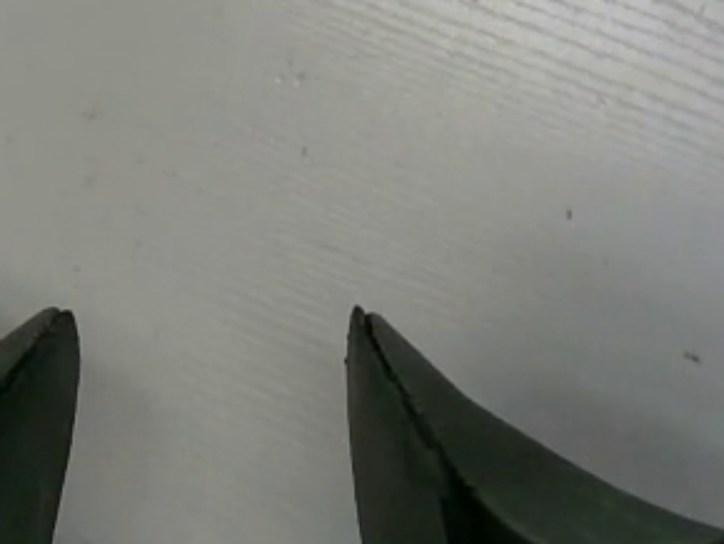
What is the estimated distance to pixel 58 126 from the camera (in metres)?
0.327

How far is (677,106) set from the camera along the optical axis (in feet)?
0.912

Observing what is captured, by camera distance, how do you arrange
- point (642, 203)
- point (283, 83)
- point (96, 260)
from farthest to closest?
point (96, 260), point (283, 83), point (642, 203)

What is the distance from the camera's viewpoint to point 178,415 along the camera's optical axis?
327 mm

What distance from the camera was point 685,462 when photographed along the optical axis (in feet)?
0.947

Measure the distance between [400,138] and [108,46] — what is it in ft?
0.343

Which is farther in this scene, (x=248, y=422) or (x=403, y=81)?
(x=248, y=422)

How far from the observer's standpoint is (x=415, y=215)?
0.982 ft

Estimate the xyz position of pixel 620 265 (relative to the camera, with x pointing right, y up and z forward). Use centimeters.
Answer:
(7.2, 0.2, 28.7)

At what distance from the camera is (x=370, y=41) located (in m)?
0.297

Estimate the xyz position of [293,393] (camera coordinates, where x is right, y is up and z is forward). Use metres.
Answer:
(-0.023, -0.039, 0.316)

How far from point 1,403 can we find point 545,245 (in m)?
0.211

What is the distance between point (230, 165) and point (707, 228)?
0.467 feet

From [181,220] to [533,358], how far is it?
0.119m

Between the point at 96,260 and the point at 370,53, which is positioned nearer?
the point at 370,53

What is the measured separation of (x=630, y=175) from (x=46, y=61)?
194mm

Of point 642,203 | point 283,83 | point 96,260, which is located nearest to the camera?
point 642,203

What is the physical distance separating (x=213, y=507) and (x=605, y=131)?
0.568ft

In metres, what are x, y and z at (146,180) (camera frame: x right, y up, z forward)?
(-0.072, 0.030, 0.320)

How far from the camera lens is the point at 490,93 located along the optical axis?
290mm

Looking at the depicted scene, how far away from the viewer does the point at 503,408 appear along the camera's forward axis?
0.300m

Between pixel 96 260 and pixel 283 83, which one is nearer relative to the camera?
pixel 283 83

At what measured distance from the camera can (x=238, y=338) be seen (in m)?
0.319
